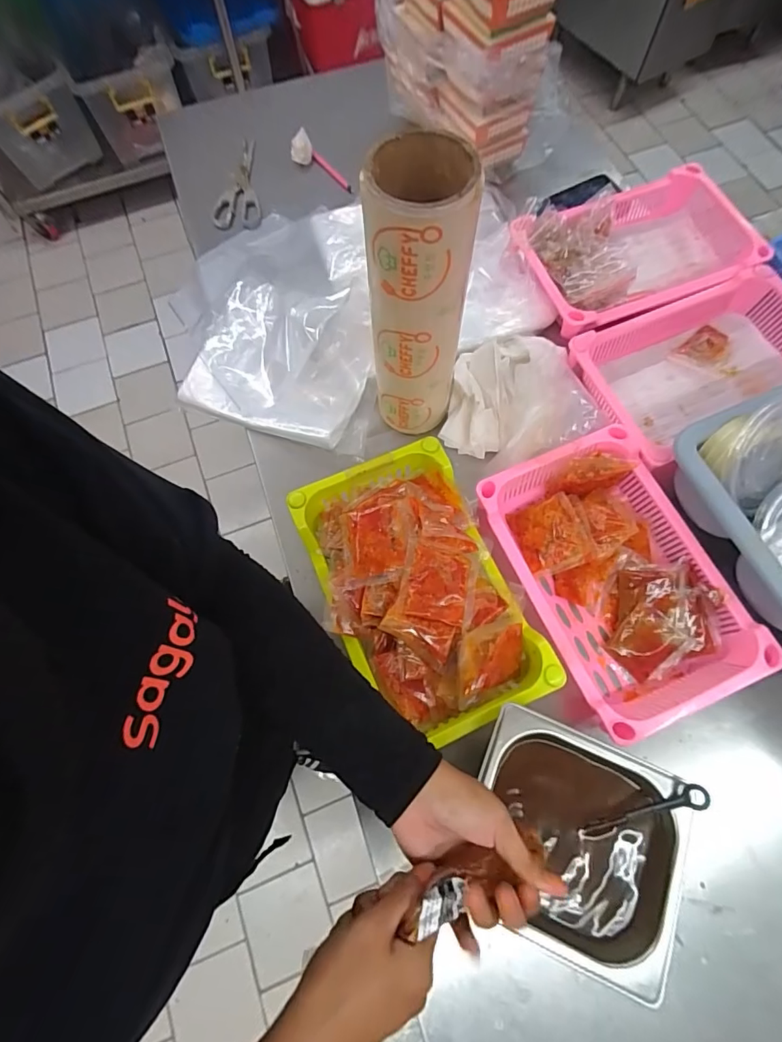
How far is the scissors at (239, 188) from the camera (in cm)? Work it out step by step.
Edges: (245, 140), (252, 229)
Real size parallel to the image plane ≈ 14.3 cm
Size in the image = √((252 − 245)² + (229 − 140)²) = 89 px
Focal length ≈ 470 px
Distance from the camera = focal length × real size ÷ size in the image = 470 × 14.3 ÷ 89 = 75.5 cm
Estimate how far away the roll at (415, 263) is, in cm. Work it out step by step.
Edges: (438, 130), (390, 427)
Real size parallel to the image plane ≈ 30.2 cm
Size in the image = √((438 − 390)² + (427 − 130)²) = 301 px
Distance from the camera = focal length × real size ÷ size in the image = 470 × 30.2 ÷ 301 = 47.2 cm
